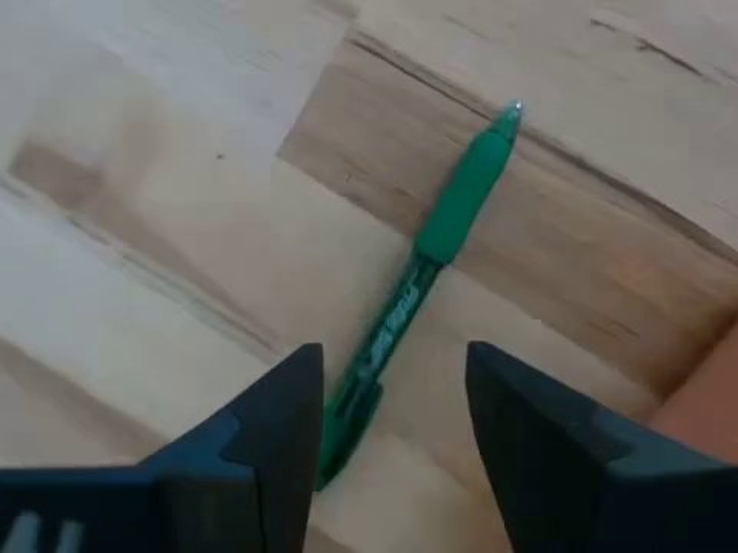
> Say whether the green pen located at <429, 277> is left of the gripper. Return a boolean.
False
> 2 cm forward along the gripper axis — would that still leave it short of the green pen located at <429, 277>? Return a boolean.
True
